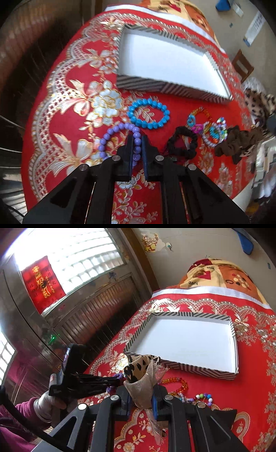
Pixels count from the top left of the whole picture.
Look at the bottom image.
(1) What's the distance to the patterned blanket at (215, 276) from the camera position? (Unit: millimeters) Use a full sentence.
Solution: Looking through the camera, the patterned blanket at (215, 276) is about 355 millimeters away.
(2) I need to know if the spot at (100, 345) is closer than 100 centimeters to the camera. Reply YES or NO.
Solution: YES
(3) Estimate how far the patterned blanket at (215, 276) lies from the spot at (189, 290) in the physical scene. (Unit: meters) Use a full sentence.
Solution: The patterned blanket at (215, 276) lies at a distance from the spot at (189, 290) of about 0.203 meters.
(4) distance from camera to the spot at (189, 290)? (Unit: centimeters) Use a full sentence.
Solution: Measured from the camera, the spot at (189, 290) is 43.8 centimeters away.
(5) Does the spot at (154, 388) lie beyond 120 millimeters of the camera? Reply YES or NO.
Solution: NO
